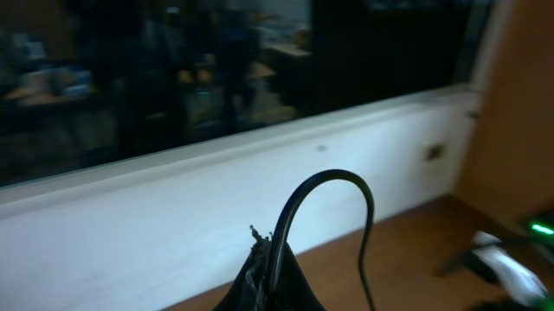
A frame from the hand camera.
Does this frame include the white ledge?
yes

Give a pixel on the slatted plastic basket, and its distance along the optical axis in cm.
slatted plastic basket not visible

